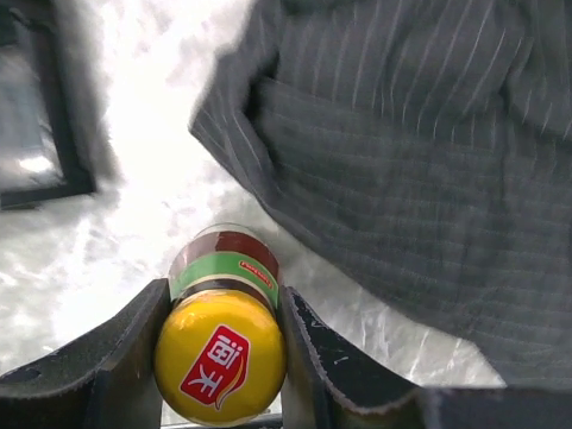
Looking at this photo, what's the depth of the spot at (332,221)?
About 294 millimeters
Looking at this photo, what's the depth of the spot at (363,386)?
About 71 millimeters
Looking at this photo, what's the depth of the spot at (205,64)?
About 316 millimeters
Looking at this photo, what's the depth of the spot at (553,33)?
About 268 millimeters
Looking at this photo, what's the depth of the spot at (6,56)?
About 300 millimeters
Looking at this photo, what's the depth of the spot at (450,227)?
About 290 millimeters
